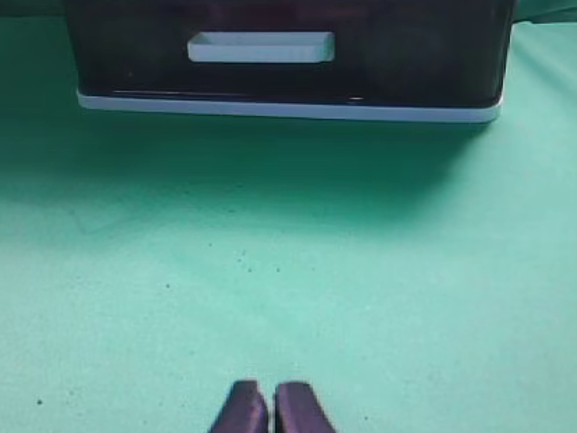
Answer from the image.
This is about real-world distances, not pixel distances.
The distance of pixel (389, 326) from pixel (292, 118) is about 21.2 cm.
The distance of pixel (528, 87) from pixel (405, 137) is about 11.4 cm.
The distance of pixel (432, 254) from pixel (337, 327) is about 7.0 cm.
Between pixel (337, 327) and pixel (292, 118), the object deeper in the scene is pixel (292, 118).
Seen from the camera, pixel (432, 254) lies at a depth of 34.2 cm.
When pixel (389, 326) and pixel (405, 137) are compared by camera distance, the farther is pixel (405, 137).
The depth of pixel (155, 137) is 46.4 cm.
